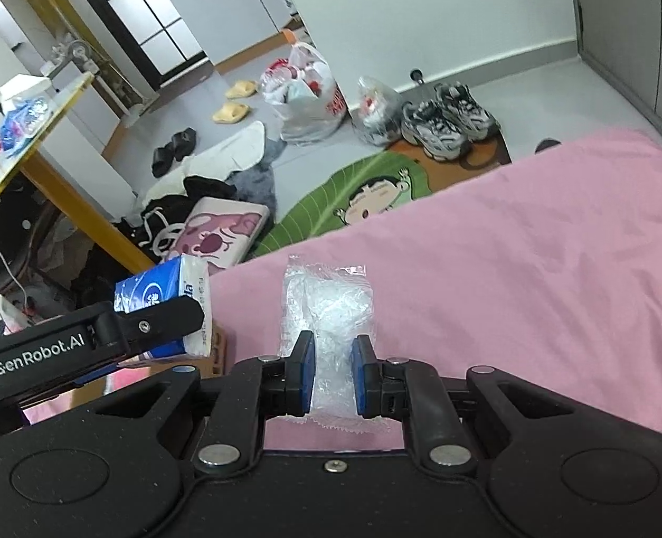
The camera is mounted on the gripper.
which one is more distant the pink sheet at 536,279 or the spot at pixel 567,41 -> spot at pixel 567,41
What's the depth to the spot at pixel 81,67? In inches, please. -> 82.8
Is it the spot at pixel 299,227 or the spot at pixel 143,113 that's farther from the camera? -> spot at pixel 143,113
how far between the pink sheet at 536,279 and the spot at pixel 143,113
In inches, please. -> 118.9
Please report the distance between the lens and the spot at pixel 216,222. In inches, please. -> 45.8
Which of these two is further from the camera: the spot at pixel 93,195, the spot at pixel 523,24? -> spot at pixel 93,195
